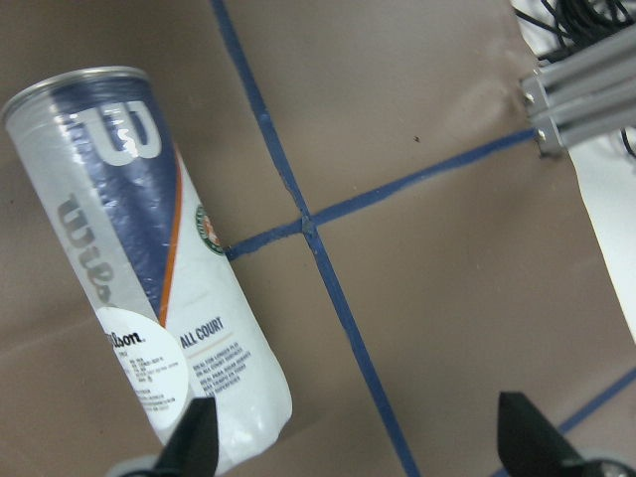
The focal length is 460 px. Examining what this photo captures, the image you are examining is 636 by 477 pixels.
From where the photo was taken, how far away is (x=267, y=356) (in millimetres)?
247

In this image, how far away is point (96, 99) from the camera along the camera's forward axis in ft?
0.709

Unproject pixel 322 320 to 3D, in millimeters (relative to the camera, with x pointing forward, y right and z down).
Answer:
(319, -1, 59)

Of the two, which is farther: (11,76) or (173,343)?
(11,76)

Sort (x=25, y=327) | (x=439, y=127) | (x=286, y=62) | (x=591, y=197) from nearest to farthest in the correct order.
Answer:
(x=25, y=327) < (x=286, y=62) < (x=439, y=127) < (x=591, y=197)

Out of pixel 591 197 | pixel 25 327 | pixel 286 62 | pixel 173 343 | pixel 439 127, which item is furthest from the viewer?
pixel 591 197

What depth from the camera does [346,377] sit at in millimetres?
323

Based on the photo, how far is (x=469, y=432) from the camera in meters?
0.349

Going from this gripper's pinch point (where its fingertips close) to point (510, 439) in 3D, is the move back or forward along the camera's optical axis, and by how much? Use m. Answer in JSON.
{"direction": "back", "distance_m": 0.024}

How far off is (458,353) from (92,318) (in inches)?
10.08

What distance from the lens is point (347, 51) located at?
334 millimetres

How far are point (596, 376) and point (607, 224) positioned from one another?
13.5 centimetres

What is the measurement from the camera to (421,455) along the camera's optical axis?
0.337 m

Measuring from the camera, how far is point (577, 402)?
1.253ft

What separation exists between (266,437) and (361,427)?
0.103m

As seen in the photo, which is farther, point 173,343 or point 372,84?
point 372,84

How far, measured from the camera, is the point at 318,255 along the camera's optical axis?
321mm

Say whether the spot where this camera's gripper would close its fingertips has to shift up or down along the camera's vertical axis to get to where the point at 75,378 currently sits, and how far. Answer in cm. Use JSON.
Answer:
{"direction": "down", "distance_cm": 2.5}

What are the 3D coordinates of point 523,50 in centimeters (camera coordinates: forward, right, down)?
(38.5, 16.7, -15.6)

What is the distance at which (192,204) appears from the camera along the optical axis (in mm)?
239

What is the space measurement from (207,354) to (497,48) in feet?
1.070

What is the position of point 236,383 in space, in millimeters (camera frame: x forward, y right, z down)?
(234, -45, 75)

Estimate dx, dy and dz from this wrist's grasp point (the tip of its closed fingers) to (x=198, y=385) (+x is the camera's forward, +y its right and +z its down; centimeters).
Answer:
(6.8, -7.3, 1.4)

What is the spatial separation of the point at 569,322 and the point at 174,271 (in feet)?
1.069

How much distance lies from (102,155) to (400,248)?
0.209m

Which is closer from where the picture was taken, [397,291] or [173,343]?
[173,343]

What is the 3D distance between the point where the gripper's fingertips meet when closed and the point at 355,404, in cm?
17.5
